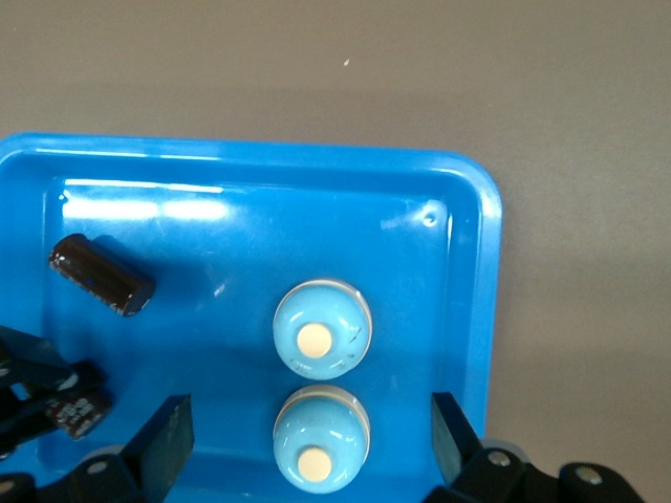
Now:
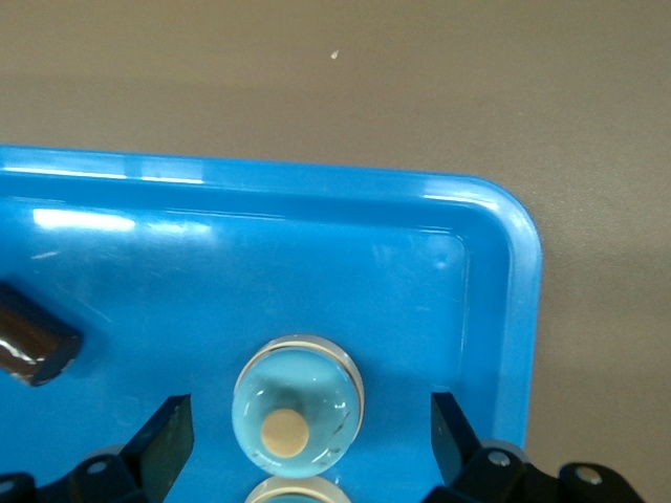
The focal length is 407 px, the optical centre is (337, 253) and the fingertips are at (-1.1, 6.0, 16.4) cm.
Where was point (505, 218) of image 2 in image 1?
[476, 184]
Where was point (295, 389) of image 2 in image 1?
[321, 311]
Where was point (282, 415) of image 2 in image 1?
[312, 328]
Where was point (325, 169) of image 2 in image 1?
[338, 148]
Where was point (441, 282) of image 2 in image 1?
[431, 235]
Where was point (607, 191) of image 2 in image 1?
[557, 163]
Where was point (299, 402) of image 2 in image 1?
[324, 320]
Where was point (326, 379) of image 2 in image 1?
[344, 306]
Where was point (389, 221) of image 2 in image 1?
[390, 189]
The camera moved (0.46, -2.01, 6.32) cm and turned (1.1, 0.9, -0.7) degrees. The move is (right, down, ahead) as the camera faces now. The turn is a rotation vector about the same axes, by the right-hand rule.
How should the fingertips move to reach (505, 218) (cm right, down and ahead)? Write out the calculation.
In image 1: (476, 184)
Lens distortion: small
With the camera's turn undone = (476, 184) rotated by (-1.1, -0.9, 0.7) degrees = (469, 194)
Parallax in x = 469 - 505 = -36 px
Pixels from centre = 469 - 337 = 132 px
Depth = (focal length * move right - pixels from centre * move ahead) / parallax = (407 * 0.46 - 132 * 6.32) / (-36) = (187.22 - 834.24) / (-36) = -647.02 / (-36) = 18.0 cm
Right of the camera = (x - centre x) * depth / focal length = (505 - 337) * 18.0 / 407 = 7.4 cm
Down from the camera = (y - centre y) * depth / focal length = (218 - 253) * 18.0 / 407 = -1.5 cm
Offset = (right, down, depth) - fingertips = (7.4, -1.5, 18.0) - (-1.1, 6.0, 16.4) = (8.5, -7.5, 1.6) cm
Is that point where the fingertips would close? no
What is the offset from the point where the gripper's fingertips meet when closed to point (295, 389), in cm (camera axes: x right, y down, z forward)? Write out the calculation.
In image 1: (321, 311)
Lens distortion: small
With the camera's turn undone = (321, 311) rotated by (-1.1, -0.9, 0.7) degrees = (314, 319)
Parallax in y = 319 - 389 = -70 px
Pixels from centre = 319 - 253 = 66 px
Depth = (focal length * move down - pixels from centre * move ahead) / parallax = (407 * (-2.01) - 66 * 6.32) / (-70) = (-818.07 - 417.12) / (-70) = -1235.19 / (-70) = 17.6 cm
Right of the camera = (x - centre x) * depth / focal length = (295 - 337) * 17.6 / 407 = -1.8 cm
Down from the camera = (y - centre y) * depth / focal length = (389 - 253) * 17.6 / 407 = 5.9 cm
Offset = (right, down, depth) - fingertips = (-1.8, 5.9, 17.6) - (-1.1, 6.0, 16.4) = (-0.7, -0.1, 1.2) cm
Is that point where the fingertips would close? maybe
